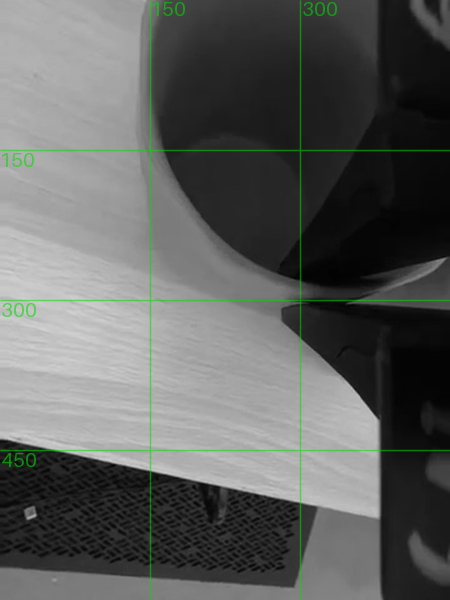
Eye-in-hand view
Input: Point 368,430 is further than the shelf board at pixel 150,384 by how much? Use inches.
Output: 1 inch
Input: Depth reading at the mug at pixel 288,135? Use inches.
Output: 6 inches
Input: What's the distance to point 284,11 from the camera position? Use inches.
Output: 5 inches
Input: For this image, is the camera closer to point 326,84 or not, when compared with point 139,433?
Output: Yes
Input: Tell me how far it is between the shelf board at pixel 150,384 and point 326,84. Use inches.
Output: 5 inches
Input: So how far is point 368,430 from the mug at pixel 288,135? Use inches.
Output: 6 inches
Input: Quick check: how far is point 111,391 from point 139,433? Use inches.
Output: 1 inch
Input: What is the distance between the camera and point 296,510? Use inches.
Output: 27 inches
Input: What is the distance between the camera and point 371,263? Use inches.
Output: 3 inches
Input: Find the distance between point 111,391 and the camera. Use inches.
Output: 7 inches
